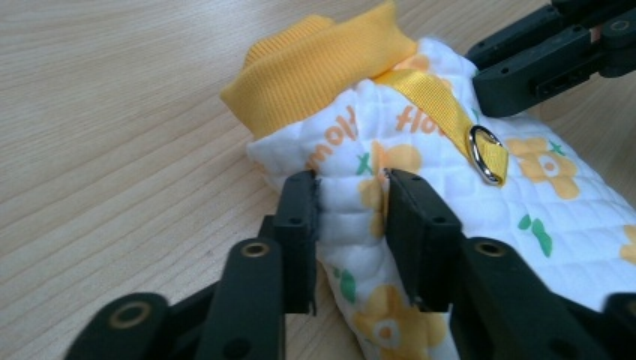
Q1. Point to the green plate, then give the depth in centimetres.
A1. I can't answer that: there isn't a green plate in the photo.

Q2. Give the pixel coordinates of the yellow ribbed collar.
A2. <323, 60>

Q3. Distance between the spot at pixel <425, 278> and the spot at pixel <80, 113> please
(in centimetres)
A3. 16.4 centimeters

